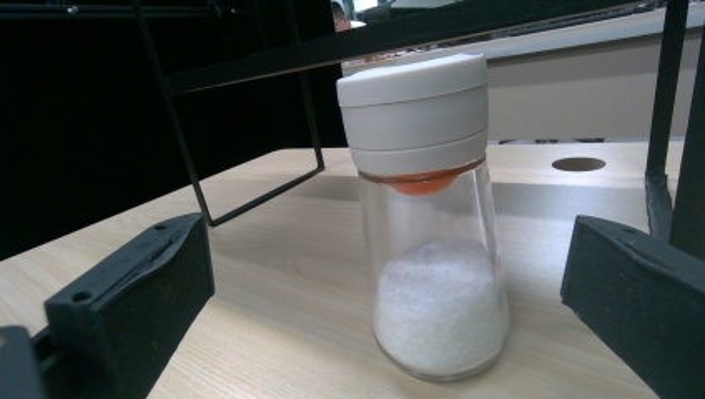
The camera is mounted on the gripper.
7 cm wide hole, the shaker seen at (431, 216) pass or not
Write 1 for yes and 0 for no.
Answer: 1
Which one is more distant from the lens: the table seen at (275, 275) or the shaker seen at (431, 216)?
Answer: The table.
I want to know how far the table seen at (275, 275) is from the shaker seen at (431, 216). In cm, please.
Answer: ~17.4 cm.
